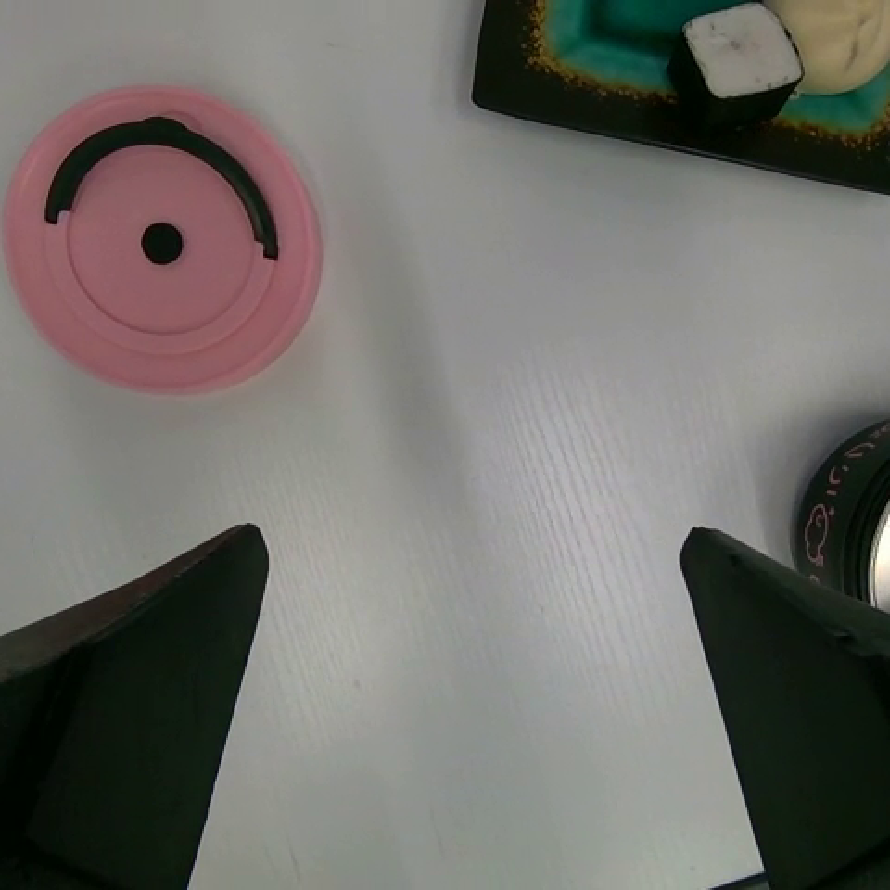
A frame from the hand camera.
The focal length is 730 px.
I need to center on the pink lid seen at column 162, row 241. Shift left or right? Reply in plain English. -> The side of the gripper that the pink lid seen at column 162, row 241 is on is the left.
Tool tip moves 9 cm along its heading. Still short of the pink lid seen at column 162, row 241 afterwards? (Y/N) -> Y.
